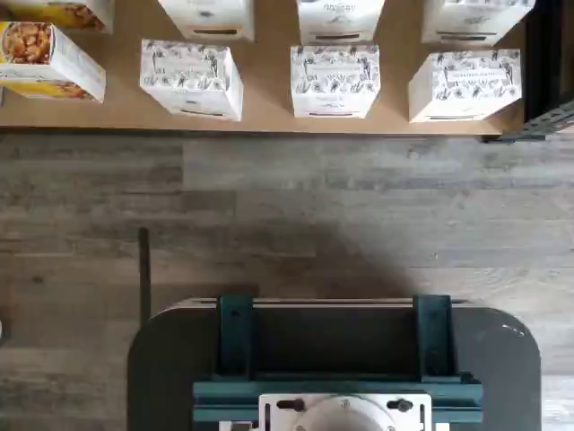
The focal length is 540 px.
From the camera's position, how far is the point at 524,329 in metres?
0.669

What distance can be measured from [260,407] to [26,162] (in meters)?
0.706

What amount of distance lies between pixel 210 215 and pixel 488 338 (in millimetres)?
542

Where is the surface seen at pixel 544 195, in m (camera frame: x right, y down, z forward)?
(0.453, -0.054, 0.986)

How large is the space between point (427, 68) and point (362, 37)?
0.178m

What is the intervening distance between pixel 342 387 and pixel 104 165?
2.159 feet

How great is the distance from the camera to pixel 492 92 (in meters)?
0.744

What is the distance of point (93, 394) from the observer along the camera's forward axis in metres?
1.010

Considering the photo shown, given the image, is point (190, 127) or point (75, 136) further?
point (75, 136)

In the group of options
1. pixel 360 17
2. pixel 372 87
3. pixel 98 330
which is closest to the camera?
pixel 372 87

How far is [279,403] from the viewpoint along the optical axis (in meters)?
0.583

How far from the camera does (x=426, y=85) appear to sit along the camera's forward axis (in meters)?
0.780

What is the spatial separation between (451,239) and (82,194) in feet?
2.256

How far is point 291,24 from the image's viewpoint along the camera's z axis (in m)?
0.939

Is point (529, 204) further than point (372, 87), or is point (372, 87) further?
point (529, 204)

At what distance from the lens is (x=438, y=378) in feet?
1.954

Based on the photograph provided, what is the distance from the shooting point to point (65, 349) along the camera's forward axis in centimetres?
101.1

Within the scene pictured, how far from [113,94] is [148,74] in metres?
0.218

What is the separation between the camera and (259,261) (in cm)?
100.2

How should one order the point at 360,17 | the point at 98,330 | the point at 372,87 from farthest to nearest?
the point at 98,330, the point at 360,17, the point at 372,87

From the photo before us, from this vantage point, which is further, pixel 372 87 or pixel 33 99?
pixel 33 99

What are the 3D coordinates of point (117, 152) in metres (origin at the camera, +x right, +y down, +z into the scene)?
(-0.329, -0.136, 1.011)

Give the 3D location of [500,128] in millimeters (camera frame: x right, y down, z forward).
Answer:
(350, -164, 927)
